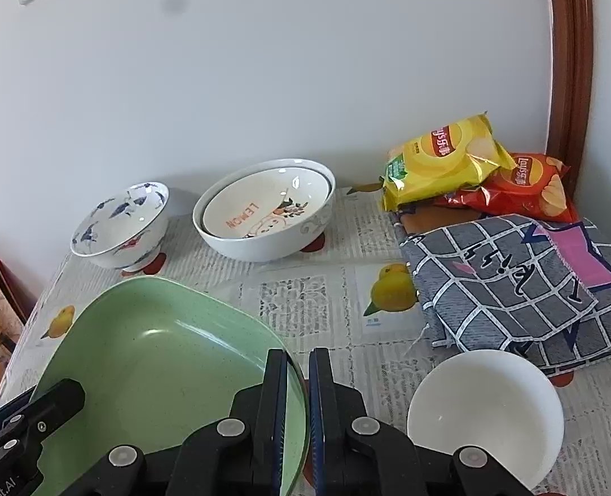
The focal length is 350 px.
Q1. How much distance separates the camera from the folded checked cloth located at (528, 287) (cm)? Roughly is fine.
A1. Roughly 31 centimeters.

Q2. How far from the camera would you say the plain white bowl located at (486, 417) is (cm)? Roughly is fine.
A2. Roughly 23 centimeters.

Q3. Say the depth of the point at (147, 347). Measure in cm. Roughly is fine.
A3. Roughly 16 centimeters.

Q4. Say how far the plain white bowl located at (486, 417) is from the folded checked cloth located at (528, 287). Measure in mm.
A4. Roughly 146 millimeters.

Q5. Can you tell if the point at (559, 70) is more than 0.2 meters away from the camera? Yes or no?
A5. Yes.

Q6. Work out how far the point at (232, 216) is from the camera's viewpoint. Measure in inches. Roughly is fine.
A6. Roughly 20 inches.

